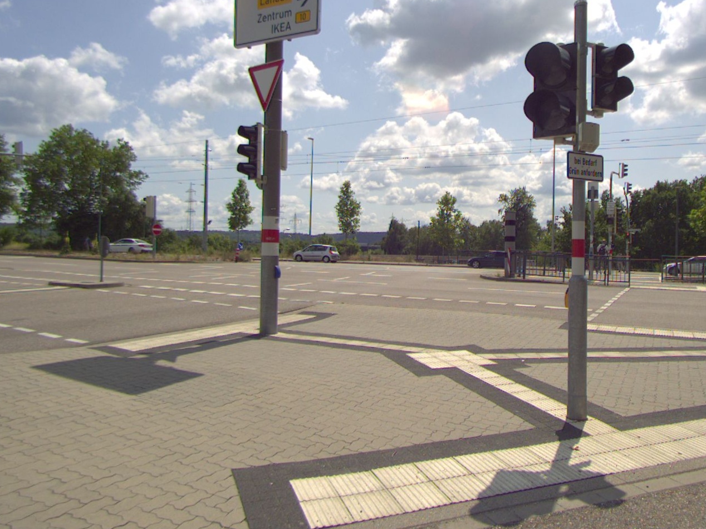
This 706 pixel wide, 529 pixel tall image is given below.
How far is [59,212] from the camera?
68.7 m

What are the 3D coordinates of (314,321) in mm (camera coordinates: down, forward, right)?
(971, 9839, -650)

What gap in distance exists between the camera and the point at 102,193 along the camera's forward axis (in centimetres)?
6939

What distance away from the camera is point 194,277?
1893 cm

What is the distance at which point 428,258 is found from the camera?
53.4 metres

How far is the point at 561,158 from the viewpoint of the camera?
4.49 meters

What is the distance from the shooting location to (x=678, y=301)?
12.3 meters

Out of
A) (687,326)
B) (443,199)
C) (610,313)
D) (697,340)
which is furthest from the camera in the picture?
(443,199)

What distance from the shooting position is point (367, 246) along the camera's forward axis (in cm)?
5567

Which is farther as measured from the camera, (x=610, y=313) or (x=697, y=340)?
(x=610, y=313)

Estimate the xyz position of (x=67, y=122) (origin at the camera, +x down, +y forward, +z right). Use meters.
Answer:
(-16.75, 70.86, -34.37)

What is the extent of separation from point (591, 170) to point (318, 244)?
46711mm

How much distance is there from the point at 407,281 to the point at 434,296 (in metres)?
4.19

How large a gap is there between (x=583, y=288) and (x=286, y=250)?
4707cm

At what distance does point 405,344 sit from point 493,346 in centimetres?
124

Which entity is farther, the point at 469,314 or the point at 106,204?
the point at 106,204

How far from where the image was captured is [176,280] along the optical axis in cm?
1752

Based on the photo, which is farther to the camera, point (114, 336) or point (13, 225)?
point (13, 225)

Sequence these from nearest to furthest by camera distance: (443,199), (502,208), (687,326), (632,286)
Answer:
(687,326), (632,286), (502,208), (443,199)

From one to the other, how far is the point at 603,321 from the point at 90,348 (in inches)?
325

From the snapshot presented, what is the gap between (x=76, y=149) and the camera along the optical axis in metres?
66.8

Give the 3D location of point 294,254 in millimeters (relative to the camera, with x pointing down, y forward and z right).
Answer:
(-1014, 58626, -6009)

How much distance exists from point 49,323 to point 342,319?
4.77 metres
